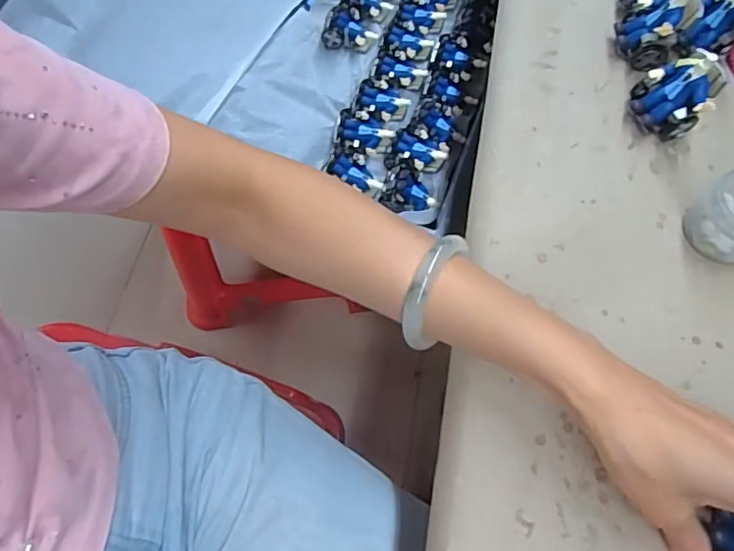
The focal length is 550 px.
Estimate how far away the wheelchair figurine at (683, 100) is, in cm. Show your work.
Endpoints: (635, 125), (720, 59)
Actual size: about 7.8 cm
Size in the image = sqrt((720 - 635)^2 + (125 - 59)^2) = 108 px
Depth = focal length * actual size / size in the image = 550 * 7.8 / 108 = 39.7 cm
